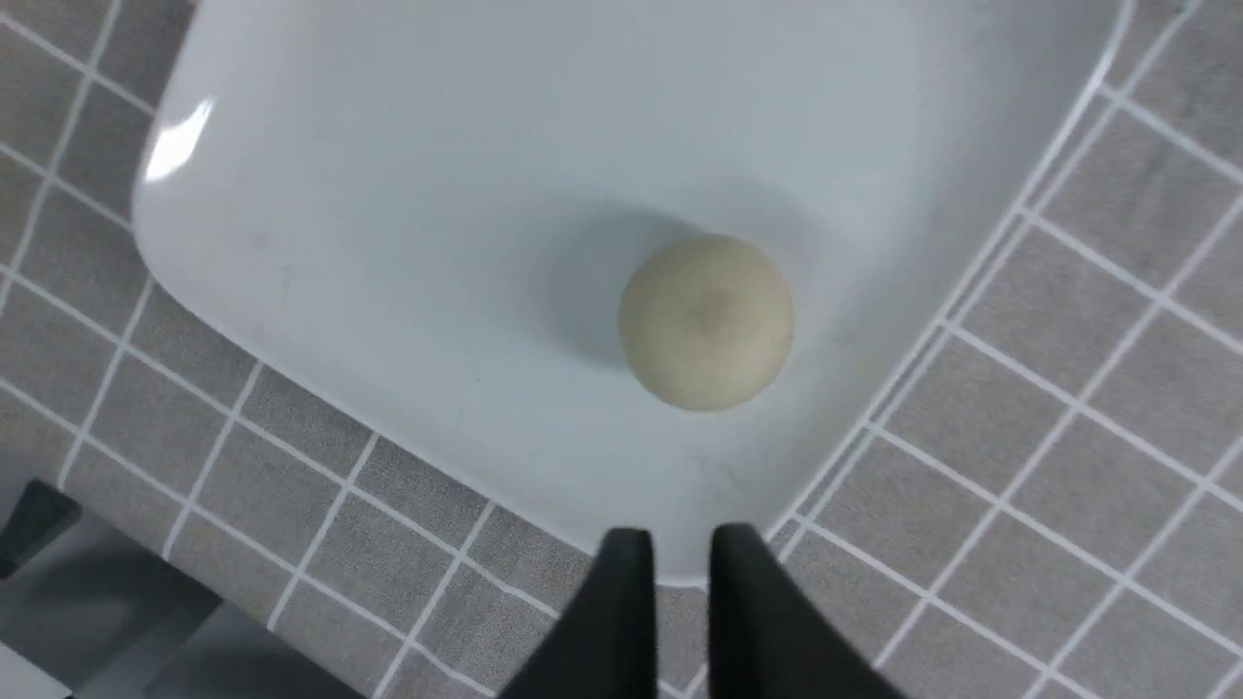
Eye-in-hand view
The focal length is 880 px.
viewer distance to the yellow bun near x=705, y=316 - 23.9 cm
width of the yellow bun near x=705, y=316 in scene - 5.1 cm
